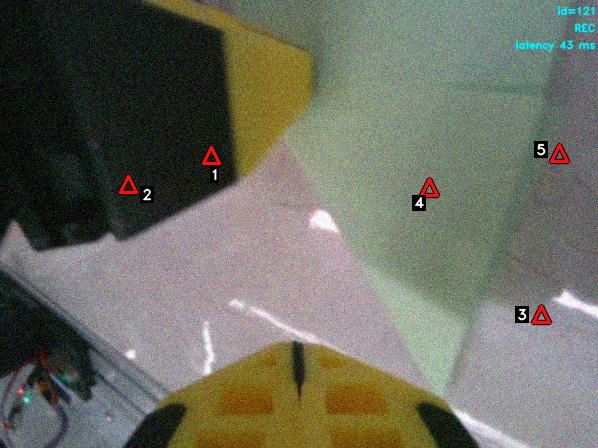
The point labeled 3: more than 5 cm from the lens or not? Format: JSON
{"result": true}
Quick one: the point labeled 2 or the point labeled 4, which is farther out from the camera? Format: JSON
{"result": "point labeled 4"}
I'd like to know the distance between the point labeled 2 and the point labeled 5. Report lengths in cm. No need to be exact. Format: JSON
{"result_cm": 10}
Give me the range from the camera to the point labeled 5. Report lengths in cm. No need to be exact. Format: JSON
{"result_cm": 8}
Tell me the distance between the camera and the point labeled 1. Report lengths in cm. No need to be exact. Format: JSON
{"result_cm": 9}
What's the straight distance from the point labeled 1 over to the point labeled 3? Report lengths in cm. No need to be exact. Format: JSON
{"result_cm": 10}
